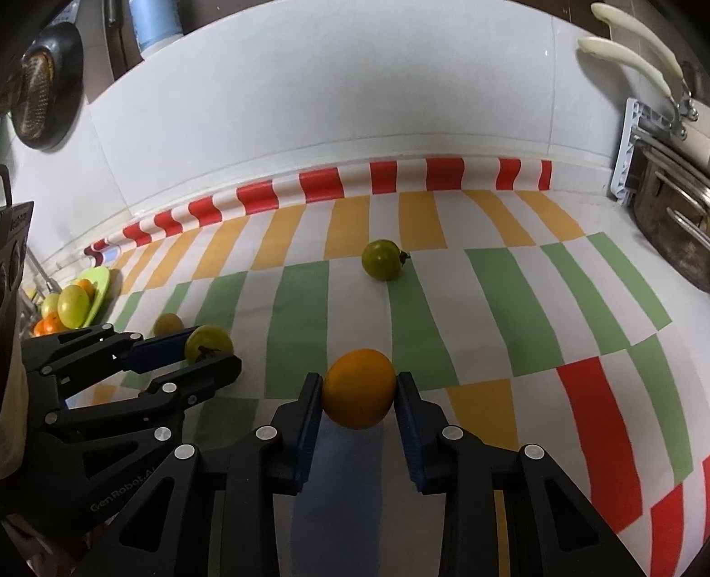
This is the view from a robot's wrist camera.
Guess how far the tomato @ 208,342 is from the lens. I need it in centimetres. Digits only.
13.7

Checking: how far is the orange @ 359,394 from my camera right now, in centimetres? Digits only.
10.0

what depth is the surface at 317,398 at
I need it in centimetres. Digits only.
10.1

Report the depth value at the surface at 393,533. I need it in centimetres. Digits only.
8.5

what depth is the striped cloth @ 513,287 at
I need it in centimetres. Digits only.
17.7

